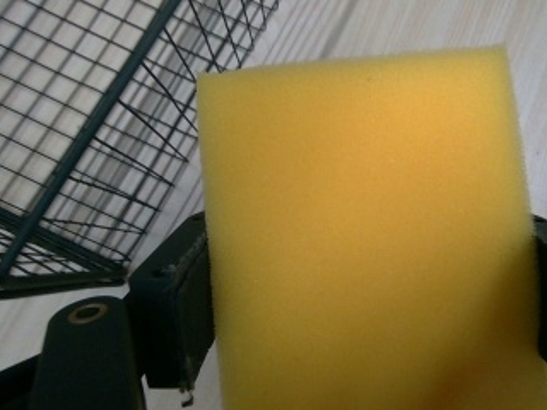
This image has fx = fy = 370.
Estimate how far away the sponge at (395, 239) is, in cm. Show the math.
True size ~ 6.9 cm
Edges: (210, 256), (530, 227)
Size in the image = sqrt((530 - 210)**2 + (256 - 227)**2) = 321 px
Depth = focal length * true size / size in the image = 370 * 6.9 / 321 = 8.0 cm
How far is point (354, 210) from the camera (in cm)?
7.6
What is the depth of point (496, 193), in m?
0.078
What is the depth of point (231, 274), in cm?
7.7
